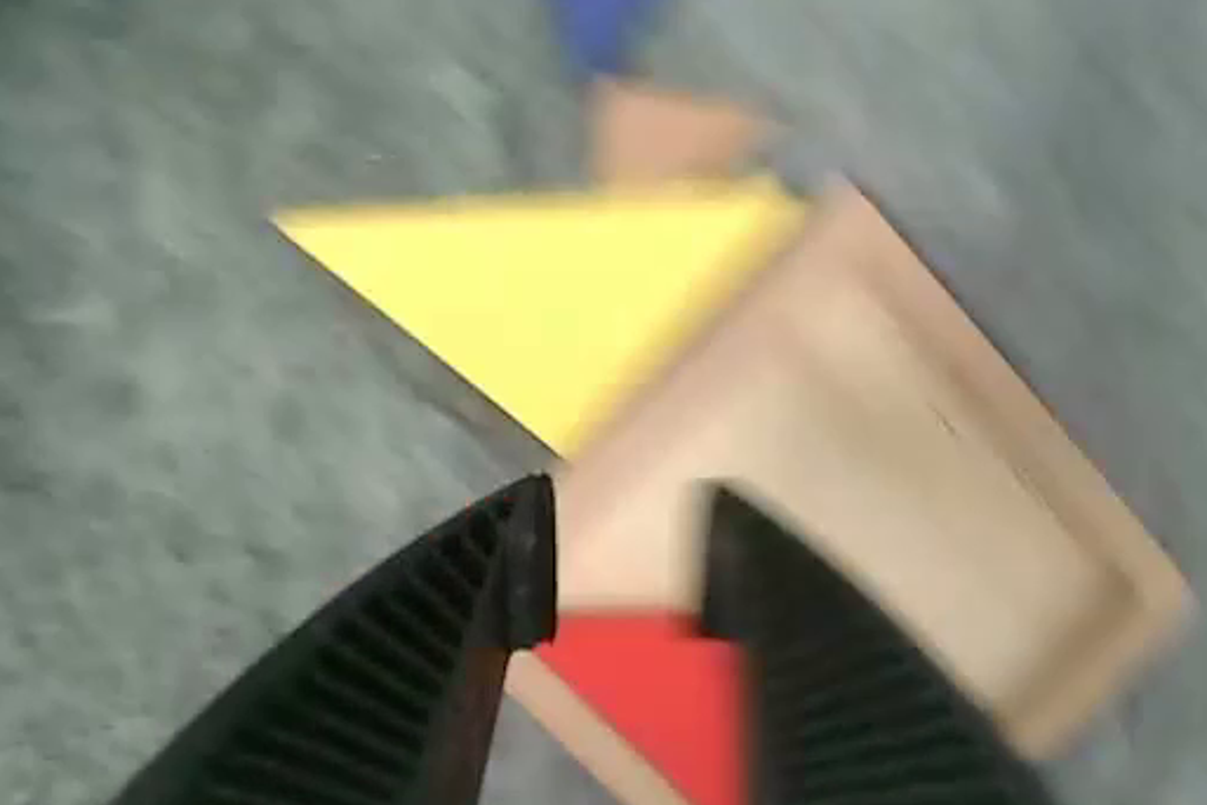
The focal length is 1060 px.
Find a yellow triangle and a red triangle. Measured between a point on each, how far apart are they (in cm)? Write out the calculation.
Yellow triangle: at (556, 297), depth ~ 21.3 cm
Red triangle: at (667, 686), depth ~ 22.1 cm
Gap in the image plane ~ 8.4 cm
Depth gap = 22.1 - 21.3 = 0.8 cm
Total distance = sqrt(gap in the image plane**2 + depth gap**2) = sqrt(8.4**2 + 0.8**2) = 8.4 cm
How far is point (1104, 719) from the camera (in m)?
0.25
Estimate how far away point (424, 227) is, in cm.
20.7
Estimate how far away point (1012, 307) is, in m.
0.23
